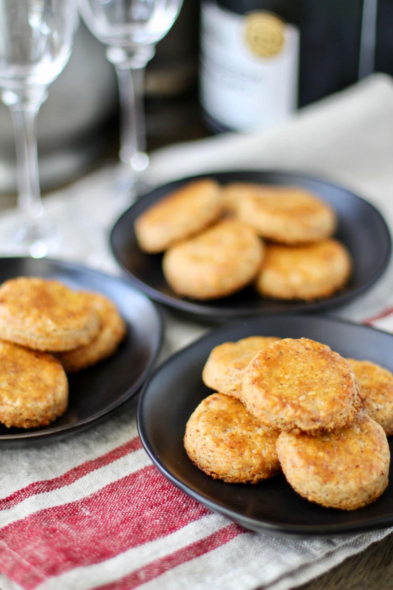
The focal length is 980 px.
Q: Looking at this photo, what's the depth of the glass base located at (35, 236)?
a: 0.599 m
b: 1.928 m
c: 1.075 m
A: a: 0.599 m
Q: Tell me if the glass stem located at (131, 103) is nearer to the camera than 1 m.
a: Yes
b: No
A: a: Yes
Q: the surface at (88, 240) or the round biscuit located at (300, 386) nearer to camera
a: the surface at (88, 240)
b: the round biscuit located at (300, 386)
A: b: the round biscuit located at (300, 386)
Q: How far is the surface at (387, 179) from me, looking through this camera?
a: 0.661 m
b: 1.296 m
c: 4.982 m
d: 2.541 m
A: a: 0.661 m
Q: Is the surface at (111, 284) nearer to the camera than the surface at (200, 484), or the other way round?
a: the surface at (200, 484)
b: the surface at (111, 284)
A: a: the surface at (200, 484)
